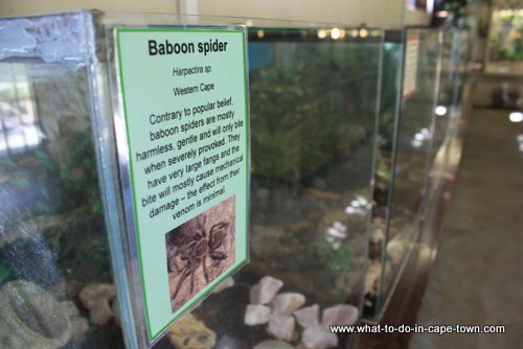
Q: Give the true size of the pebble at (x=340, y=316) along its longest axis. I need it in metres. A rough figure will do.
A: 0.05 meters.
